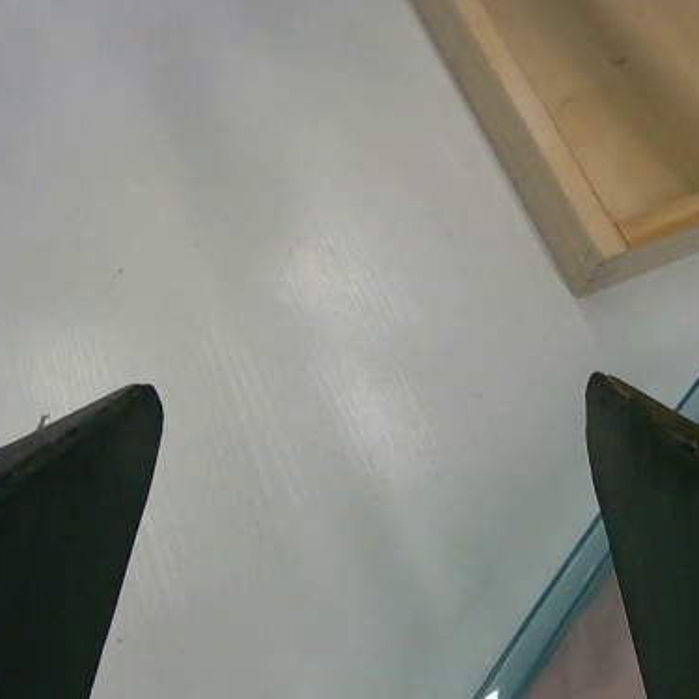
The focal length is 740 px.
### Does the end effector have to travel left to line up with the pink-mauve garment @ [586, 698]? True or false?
False

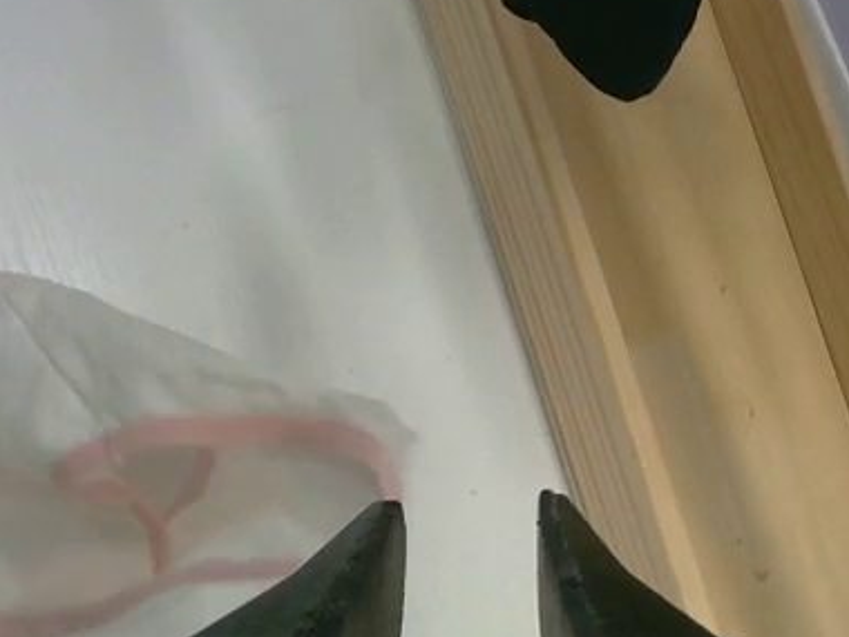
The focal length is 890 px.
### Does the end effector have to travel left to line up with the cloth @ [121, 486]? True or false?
True

